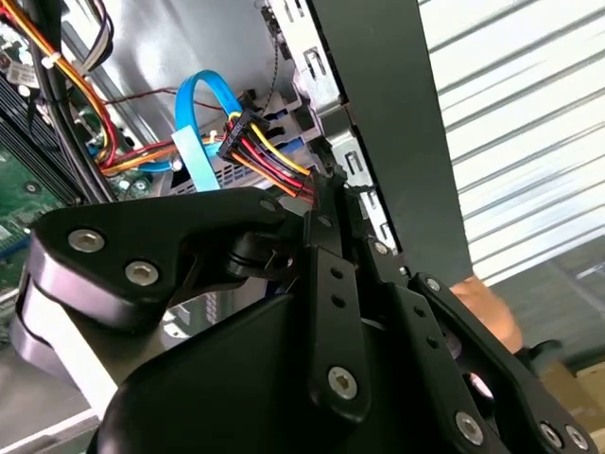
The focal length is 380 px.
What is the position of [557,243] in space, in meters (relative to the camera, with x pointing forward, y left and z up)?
(0.479, -0.331, -0.024)

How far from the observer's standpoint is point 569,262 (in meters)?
1.308

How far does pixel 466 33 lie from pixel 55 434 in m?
0.427

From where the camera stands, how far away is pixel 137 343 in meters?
0.069

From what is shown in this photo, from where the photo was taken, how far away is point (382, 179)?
0.171 metres

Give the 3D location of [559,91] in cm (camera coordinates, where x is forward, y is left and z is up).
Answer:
(36.1, -25.1, 13.0)

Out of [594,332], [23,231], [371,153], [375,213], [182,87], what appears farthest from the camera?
[594,332]

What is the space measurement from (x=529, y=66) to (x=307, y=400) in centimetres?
39.2

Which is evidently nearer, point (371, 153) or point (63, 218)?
point (63, 218)

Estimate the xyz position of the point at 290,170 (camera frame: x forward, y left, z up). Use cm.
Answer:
(15.9, 0.5, 2.3)

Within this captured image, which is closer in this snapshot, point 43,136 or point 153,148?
point 153,148

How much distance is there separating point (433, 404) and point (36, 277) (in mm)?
76

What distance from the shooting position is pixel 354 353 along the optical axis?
71 millimetres

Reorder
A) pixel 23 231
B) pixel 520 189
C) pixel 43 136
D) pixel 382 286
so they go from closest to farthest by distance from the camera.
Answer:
pixel 382 286, pixel 43 136, pixel 23 231, pixel 520 189

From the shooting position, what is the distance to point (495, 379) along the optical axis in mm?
91

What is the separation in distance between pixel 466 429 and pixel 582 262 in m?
1.598

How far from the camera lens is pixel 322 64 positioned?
142mm

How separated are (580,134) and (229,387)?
18.50 inches

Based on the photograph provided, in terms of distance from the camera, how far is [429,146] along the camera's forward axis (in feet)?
0.544

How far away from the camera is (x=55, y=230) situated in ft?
0.225

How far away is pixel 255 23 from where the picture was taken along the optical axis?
0.913 feet

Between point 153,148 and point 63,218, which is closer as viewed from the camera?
point 63,218

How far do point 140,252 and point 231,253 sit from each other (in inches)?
1.39
